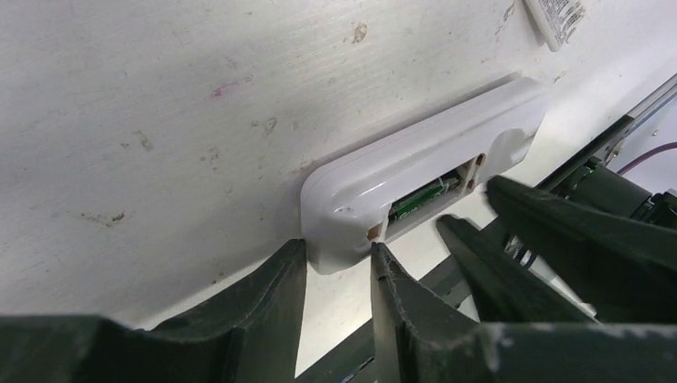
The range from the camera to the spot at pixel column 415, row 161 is 5.6 inches.
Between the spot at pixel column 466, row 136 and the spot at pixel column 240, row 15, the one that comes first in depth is the spot at pixel column 240, row 15.
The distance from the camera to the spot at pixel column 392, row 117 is 5.9 inches.
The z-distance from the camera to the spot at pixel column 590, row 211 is 5.0 inches.
